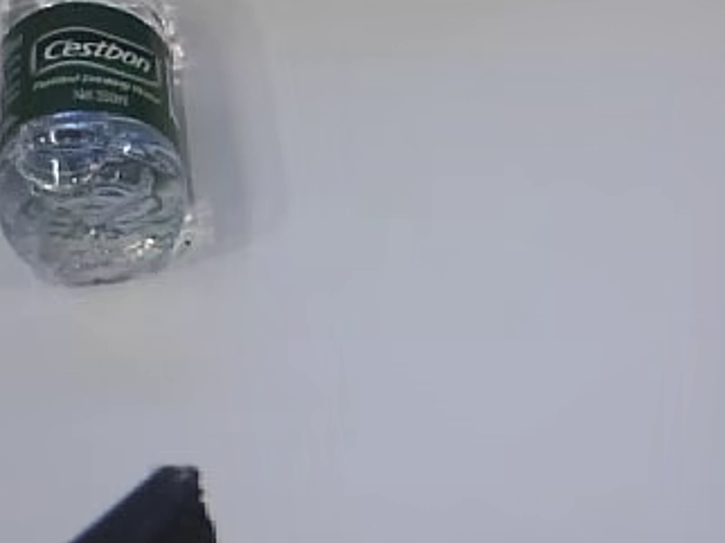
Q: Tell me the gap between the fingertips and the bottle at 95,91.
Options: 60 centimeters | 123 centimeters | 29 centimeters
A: 29 centimeters
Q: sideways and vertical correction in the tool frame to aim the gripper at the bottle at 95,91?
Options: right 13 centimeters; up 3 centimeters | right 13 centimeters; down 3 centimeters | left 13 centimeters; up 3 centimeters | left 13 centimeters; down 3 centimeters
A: left 13 centimeters; down 3 centimeters
